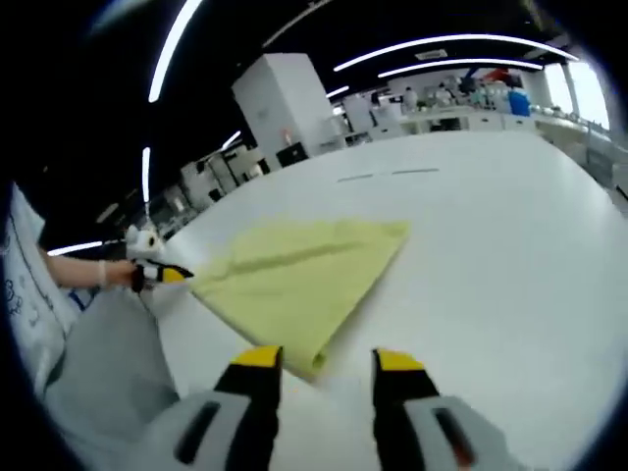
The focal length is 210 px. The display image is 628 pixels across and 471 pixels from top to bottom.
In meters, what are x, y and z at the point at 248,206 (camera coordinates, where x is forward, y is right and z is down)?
(0.762, -0.296, -0.173)

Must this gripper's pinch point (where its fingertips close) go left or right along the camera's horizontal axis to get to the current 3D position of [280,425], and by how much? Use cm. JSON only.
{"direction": "left", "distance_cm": 4.4}

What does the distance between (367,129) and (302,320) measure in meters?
2.50

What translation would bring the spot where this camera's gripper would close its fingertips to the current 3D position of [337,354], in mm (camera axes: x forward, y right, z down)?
(19, -1, 26)

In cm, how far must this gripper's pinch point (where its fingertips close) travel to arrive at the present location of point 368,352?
3.2

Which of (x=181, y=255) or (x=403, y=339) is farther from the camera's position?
(x=181, y=255)

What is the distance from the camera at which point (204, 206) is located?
202.02 inches

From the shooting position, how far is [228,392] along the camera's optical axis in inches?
2.39

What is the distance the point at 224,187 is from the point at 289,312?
6306 millimetres

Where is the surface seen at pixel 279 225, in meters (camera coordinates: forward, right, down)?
(0.396, -0.088, -0.050)

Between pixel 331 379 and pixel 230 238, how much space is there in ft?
1.56

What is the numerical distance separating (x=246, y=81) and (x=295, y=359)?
367.3 cm

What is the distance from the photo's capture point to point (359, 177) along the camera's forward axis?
0.51 meters

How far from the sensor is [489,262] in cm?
15.2

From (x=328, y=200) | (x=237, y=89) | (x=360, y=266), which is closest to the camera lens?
(x=360, y=266)

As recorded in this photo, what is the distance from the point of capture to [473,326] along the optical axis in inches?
4.52

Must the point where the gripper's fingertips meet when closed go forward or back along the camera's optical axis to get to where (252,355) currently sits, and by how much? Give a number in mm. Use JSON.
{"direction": "back", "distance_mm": 34}

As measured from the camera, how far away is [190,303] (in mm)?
317

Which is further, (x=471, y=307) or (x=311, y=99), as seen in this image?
(x=311, y=99)

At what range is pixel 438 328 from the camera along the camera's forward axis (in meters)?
0.13

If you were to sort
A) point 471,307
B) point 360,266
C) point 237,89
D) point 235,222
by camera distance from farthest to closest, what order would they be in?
point 237,89, point 235,222, point 360,266, point 471,307

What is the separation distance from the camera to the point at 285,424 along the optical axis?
0.11m

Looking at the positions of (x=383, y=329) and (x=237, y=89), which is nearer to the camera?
(x=383, y=329)

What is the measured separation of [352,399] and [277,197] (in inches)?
25.62

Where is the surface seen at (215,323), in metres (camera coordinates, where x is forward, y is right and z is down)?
(0.240, -0.147, 0.099)

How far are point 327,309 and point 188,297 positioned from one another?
0.32 metres

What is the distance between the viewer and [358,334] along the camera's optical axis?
0.511 feet
